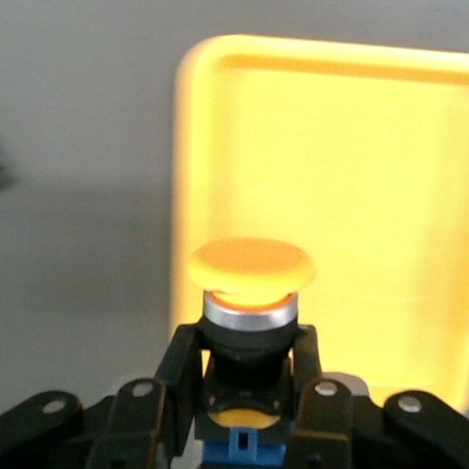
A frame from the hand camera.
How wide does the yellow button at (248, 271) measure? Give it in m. 0.037
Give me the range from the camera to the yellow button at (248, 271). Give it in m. 0.140
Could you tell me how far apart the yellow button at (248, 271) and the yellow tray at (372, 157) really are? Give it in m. 0.290
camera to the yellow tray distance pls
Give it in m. 0.409
